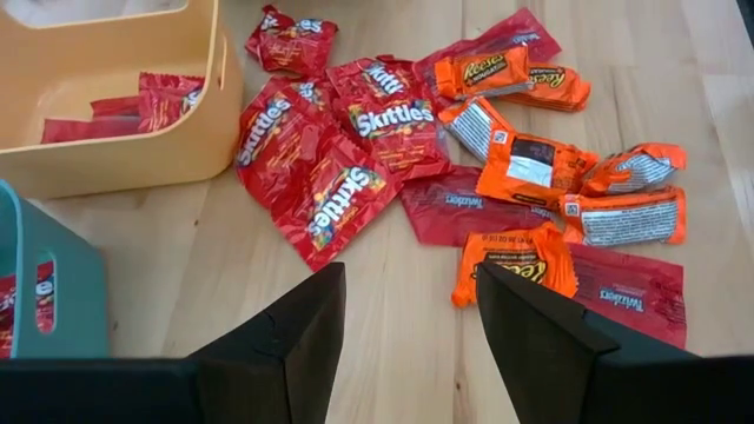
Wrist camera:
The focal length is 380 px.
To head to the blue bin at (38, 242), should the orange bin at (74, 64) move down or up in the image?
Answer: down
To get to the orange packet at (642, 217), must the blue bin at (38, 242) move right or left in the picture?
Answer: right
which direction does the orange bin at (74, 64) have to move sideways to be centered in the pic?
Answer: right
